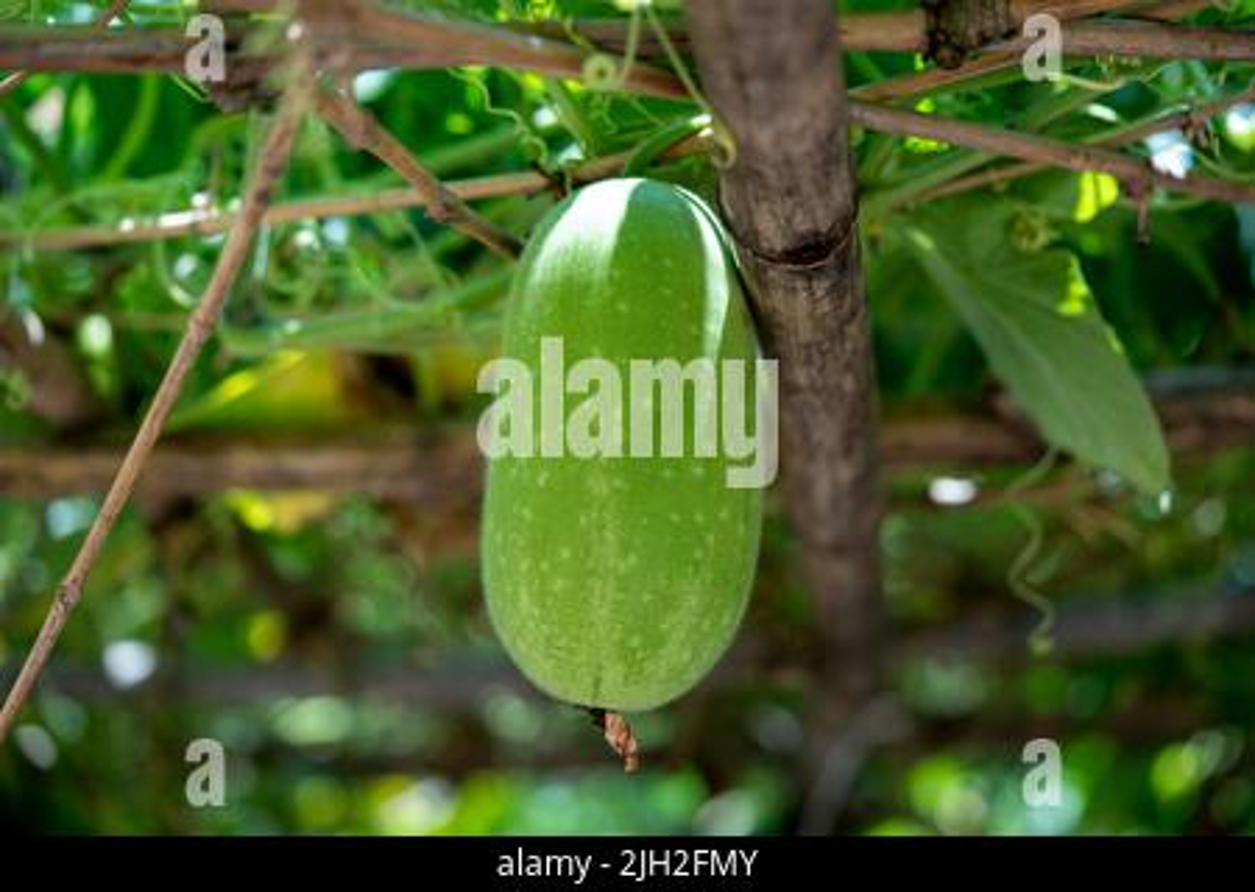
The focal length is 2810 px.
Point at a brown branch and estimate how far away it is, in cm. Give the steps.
Pixel: (411, 171)
Edges: (319, 93), (514, 257)
Span in the image = √((514 − 319)² + (257 − 93)²) = 255 px
Actual span ≈ 10.8 cm
Depth = focal length × actual span / span in the image = 2810 × 10.8 / 255 = 119.0 cm
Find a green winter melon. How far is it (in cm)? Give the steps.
Pixel: (631, 508)
Edges: (609, 709), (631, 179)
Span in the image = √((631 − 609)² + (709 − 179)²) = 530 px
Actual span ≈ 22.1 cm
Depth = focal length × actual span / span in the image = 2810 × 22.1 / 530 = 117.2 cm
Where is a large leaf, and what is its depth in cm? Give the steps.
Pixel: (1044, 335)
Edges: (941, 204), (1164, 489)
Span in the image = √((1164 − 941)² + (489 − 204)²) = 362 px
Actual span ≈ 19.2 cm
Depth = focal length × actual span / span in the image = 2810 × 19.2 / 362 = 149.0 cm
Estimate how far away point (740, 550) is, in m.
1.186
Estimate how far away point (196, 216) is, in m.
1.536
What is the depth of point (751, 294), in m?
1.246
